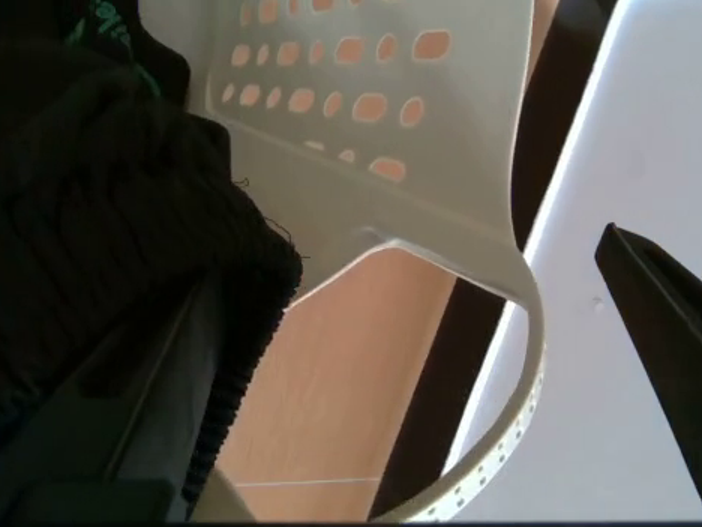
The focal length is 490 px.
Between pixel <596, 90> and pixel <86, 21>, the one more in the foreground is pixel <86, 21>.
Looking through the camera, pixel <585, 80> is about 64.0 centimeters away.
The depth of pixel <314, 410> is 61.0 centimeters.
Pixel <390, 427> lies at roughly 69.7 centimeters from the camera.
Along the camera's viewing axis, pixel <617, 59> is 61.2 centimeters out.
